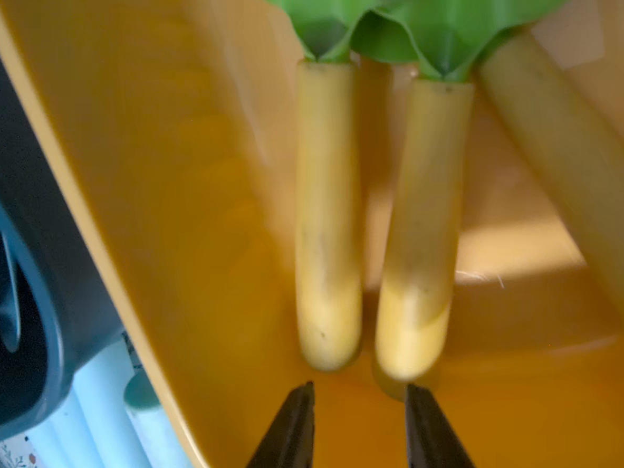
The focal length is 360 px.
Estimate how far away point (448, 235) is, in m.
0.102
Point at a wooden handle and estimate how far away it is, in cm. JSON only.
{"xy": [327, 236], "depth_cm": 11.0}
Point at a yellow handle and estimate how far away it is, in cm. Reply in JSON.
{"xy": [419, 267], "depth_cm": 10.5}
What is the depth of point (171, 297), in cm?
9.9
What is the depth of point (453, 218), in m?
0.101
